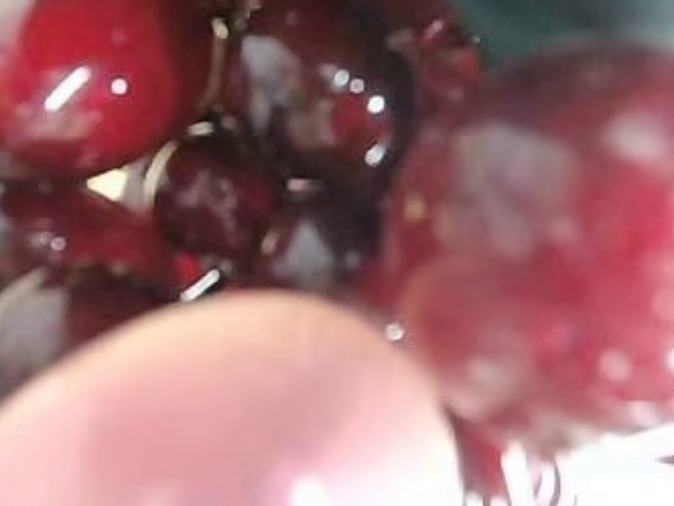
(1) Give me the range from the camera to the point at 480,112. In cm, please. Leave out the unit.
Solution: 6.6
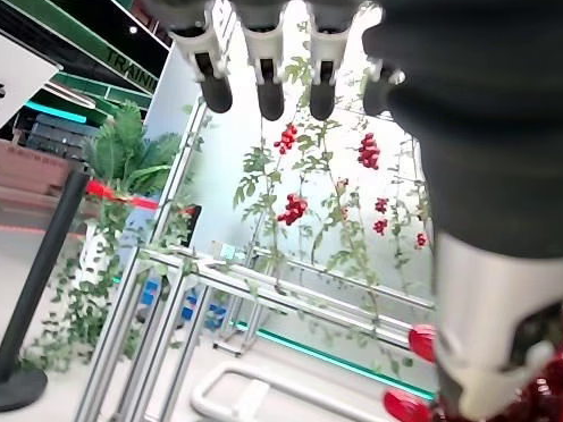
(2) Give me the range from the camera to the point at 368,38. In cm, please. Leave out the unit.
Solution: 7.4
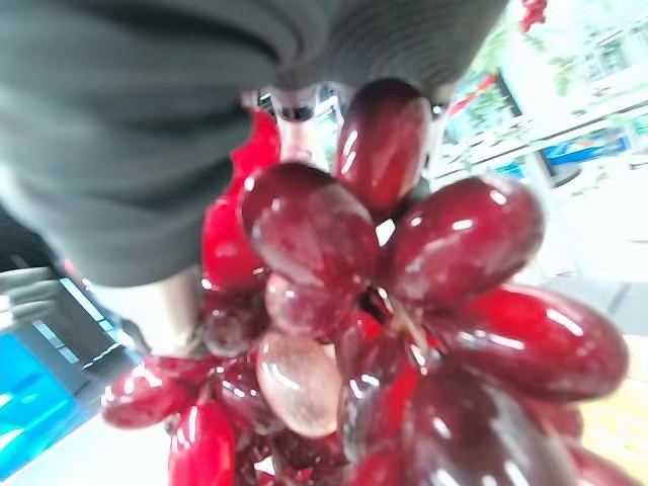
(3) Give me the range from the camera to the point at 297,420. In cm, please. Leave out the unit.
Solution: 10.6
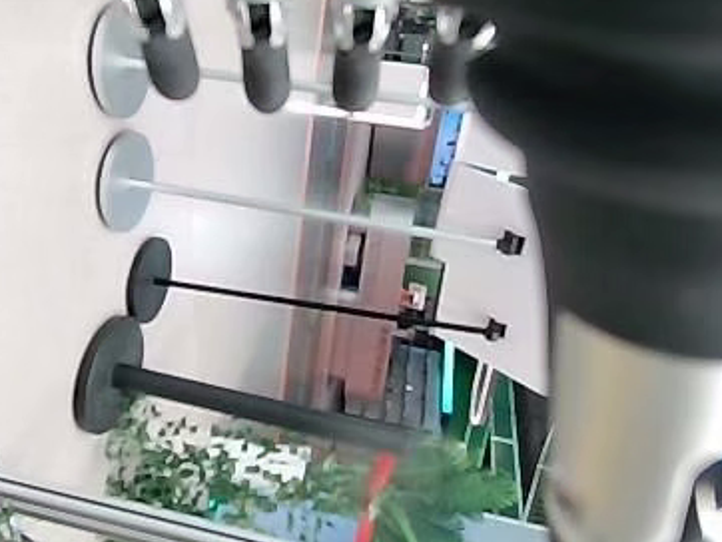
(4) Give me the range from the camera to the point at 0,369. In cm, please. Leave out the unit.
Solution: 124.5
